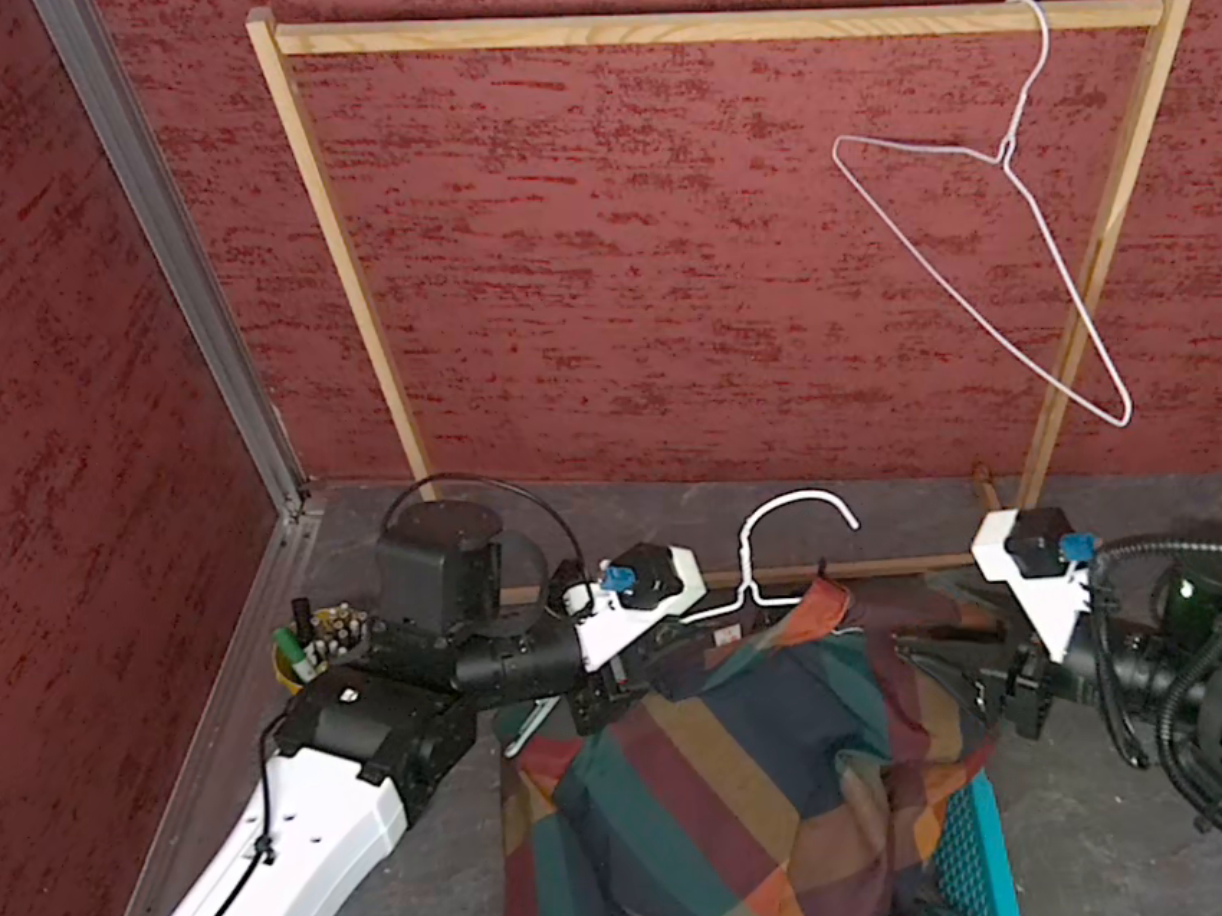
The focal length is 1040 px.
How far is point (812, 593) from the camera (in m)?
0.698
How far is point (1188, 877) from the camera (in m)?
0.937
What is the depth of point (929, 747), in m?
0.718
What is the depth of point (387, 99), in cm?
90.6
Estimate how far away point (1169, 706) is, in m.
0.568
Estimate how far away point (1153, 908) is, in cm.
91.8
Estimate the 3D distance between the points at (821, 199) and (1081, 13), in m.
0.325
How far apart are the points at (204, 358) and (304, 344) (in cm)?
9.9
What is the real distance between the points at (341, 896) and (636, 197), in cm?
69.8
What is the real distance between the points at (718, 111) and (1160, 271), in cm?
46.6
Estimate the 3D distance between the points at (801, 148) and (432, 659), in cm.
60.6
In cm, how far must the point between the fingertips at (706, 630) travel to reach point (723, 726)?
7.5
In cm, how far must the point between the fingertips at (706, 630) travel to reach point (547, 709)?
12.2
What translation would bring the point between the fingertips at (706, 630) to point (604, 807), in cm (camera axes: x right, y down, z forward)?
-7.1, 12.3, 0.4
